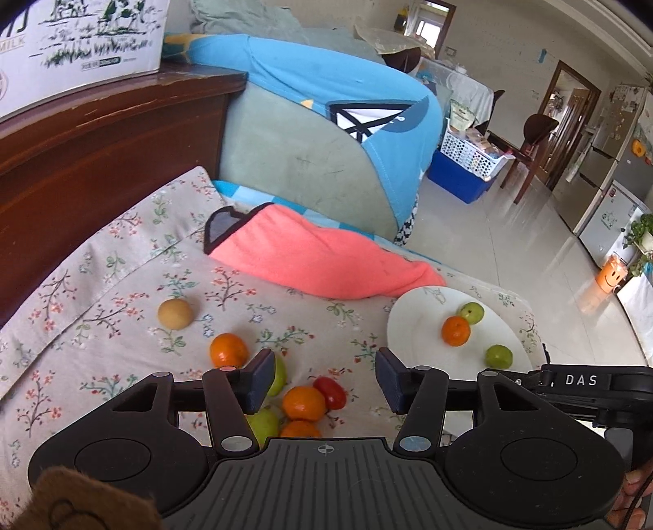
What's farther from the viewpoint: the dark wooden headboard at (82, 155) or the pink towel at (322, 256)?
The pink towel

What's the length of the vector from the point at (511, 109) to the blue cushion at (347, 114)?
Around 457.4 cm

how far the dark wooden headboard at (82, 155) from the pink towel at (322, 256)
Around 27.5 cm

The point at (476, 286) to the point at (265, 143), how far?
Around 39.1 cm

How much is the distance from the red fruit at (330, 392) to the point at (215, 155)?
Around 39.9 cm

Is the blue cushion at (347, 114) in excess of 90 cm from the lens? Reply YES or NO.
NO

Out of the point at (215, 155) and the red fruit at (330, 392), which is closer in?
The red fruit at (330, 392)

